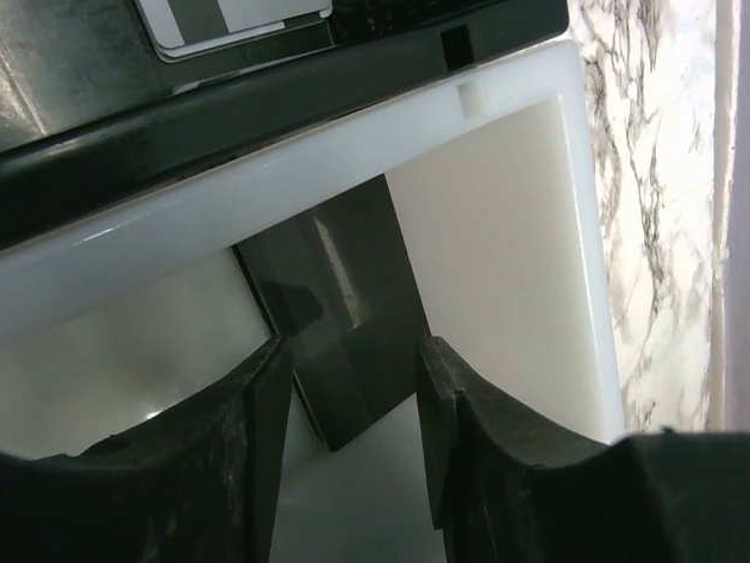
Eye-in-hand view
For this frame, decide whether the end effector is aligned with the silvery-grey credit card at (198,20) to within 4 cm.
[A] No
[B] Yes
A
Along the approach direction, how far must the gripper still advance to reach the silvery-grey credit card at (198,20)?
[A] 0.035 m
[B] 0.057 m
B
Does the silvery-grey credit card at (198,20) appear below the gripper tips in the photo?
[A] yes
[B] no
B
